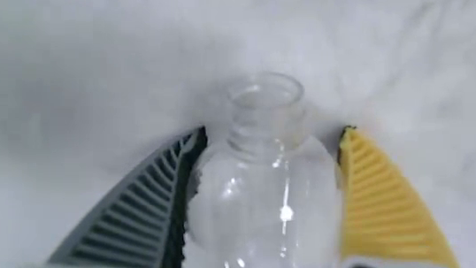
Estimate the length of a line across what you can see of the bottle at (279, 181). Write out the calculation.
Physical size: about 4.1 cm
Edges: (189, 181), (341, 181)
Size in pixels = 341 - 189 = 152 px
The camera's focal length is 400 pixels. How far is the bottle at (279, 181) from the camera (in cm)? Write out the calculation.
Depth = focal length * physical size / size in pixels = 400 * 4.1 / 152 = 10.8 cm
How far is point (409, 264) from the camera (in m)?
0.08
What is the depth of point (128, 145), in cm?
13.3
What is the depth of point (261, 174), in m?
0.11
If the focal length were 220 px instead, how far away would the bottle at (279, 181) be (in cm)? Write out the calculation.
Depth = focal length * physical size / size in pixels = 220 * 4.1 / 152 = 5.9 cm
